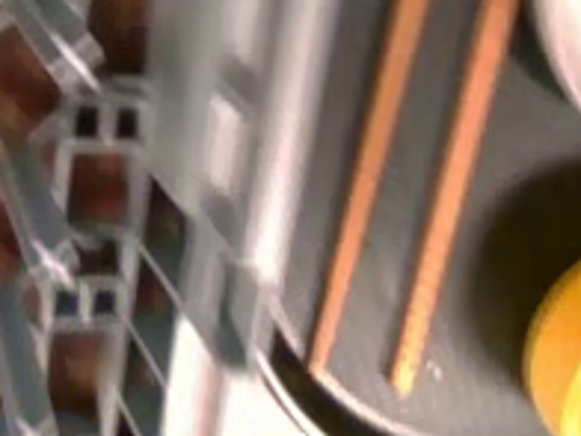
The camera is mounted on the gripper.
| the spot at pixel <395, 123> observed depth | 0.373 m. |
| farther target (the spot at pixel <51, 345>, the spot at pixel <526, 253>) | The spot at pixel <526, 253>. |
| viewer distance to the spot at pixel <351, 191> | 0.375 m. |
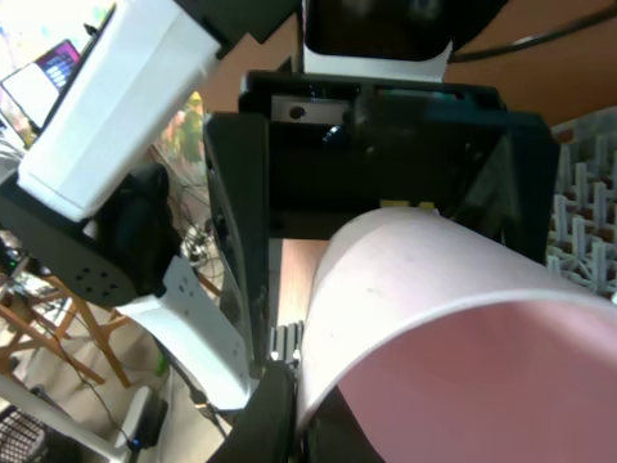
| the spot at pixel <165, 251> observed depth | 0.372 m. |
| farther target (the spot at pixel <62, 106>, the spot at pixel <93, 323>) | The spot at pixel <93, 323>. |
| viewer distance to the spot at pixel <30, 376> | 2.325 m. |
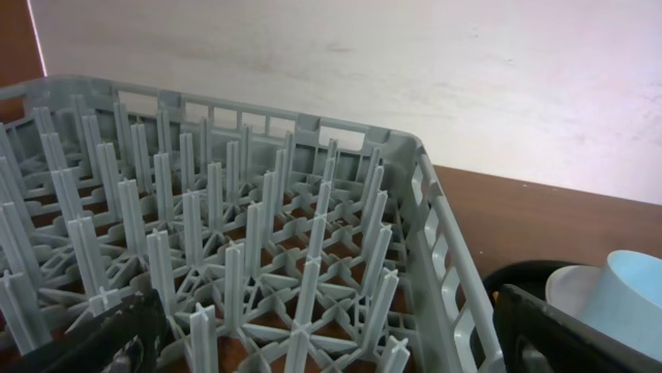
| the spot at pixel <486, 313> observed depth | 0.196 m. |
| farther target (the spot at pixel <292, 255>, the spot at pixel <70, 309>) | The spot at pixel <292, 255>. |
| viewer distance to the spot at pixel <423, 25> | 0.522 m. |
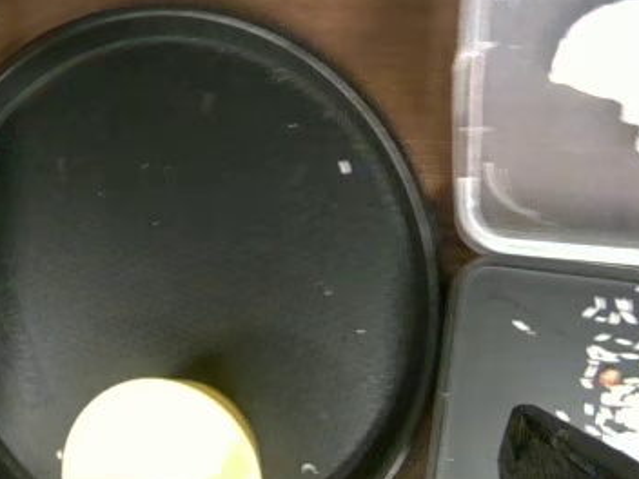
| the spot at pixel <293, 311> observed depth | 0.363 m. |
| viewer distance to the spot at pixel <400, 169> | 0.341 m. |
